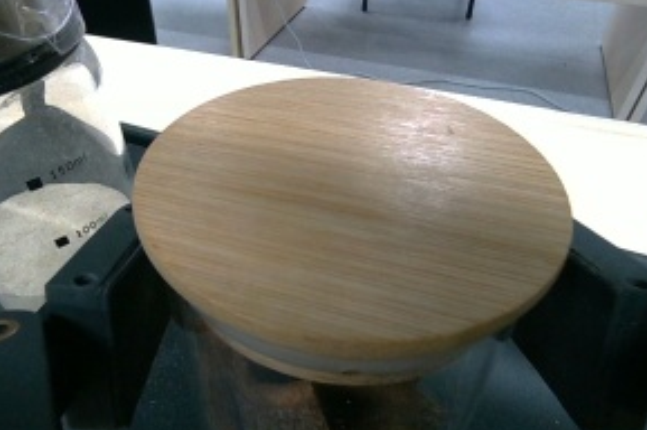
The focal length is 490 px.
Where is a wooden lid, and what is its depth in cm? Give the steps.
Location: (352, 216)
Endpoints: (139, 230), (569, 230)
Apparent size = 569 - 139 = 430 px
Real size ≈ 5.1 cm
Depth = focal length * real size / apparent size = 490 * 5.1 / 430 = 5.8 cm
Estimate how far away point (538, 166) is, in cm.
6.6
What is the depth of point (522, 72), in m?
1.618
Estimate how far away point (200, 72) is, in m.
0.320
